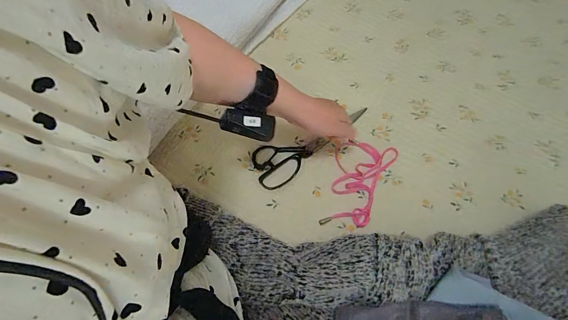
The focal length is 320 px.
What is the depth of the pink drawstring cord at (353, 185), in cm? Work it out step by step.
Edges: (373, 146), (355, 226)
Physical span across the line of sight: about 13.6 cm
Span in pixels = sqrt((373 - 355)^2 + (226 - 146)^2) = 82 px
Distance from the camera = focal length * physical span / span in pixels = 320 * 13.6 / 82 = 53.1 cm
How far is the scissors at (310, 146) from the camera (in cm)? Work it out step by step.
Edges: (251, 154), (364, 112)
Physical span across the line of sight: about 21.6 cm
Span in pixels = sqrt((364 - 251)^2 + (154 - 112)^2) = 121 px
Distance from the camera = focal length * physical span / span in pixels = 320 * 21.6 / 121 = 57.1 cm
